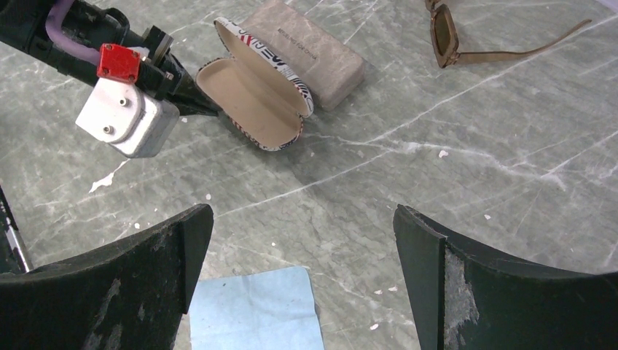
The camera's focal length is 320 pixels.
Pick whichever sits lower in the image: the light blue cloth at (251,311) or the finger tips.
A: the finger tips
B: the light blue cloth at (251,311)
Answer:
B
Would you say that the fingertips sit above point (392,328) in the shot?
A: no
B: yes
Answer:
B
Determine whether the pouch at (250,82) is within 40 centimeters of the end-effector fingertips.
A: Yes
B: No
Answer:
A
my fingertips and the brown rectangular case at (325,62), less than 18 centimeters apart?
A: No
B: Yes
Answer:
A
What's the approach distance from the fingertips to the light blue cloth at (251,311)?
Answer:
1.8 centimeters.
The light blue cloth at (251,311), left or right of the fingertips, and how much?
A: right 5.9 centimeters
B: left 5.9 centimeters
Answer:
B
